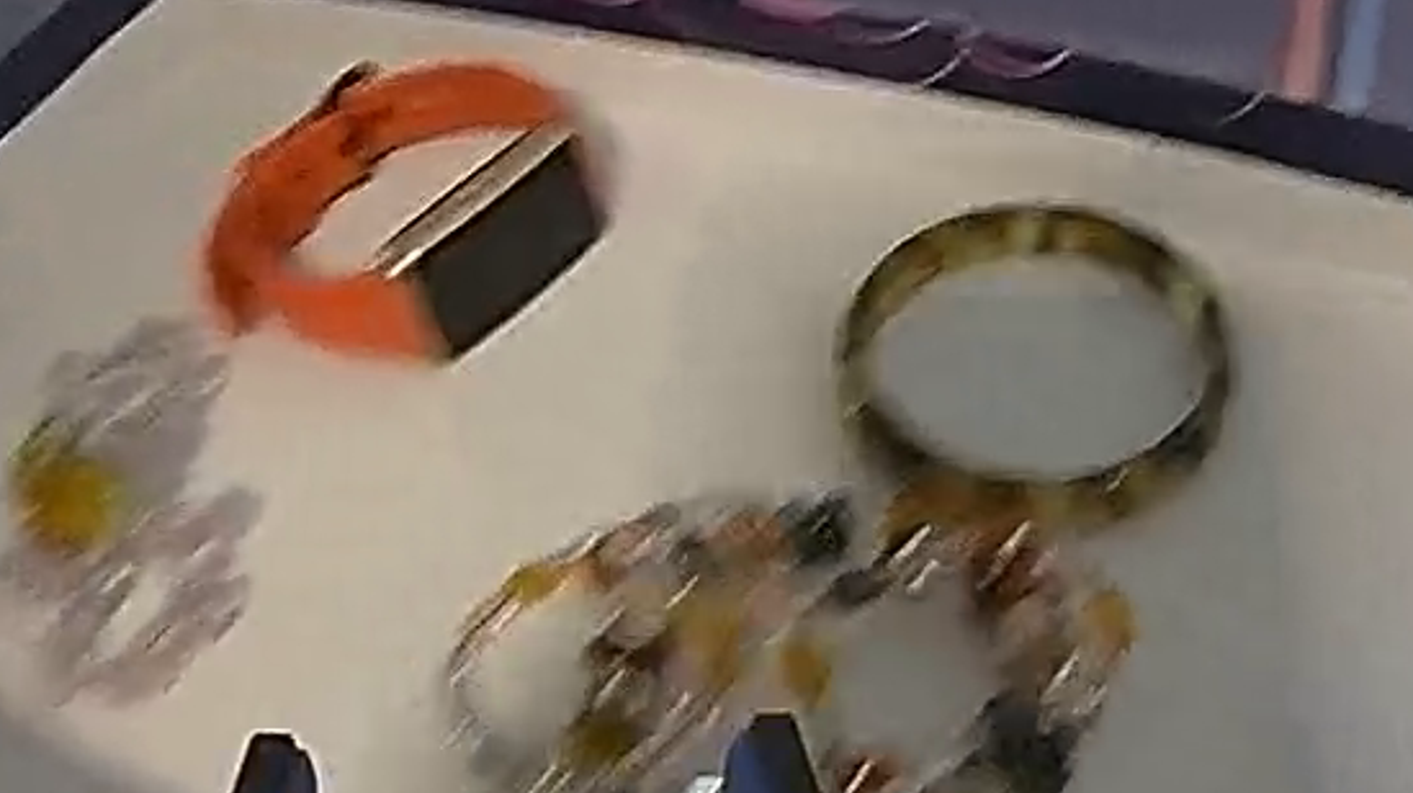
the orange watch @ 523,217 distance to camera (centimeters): 26
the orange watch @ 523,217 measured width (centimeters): 7
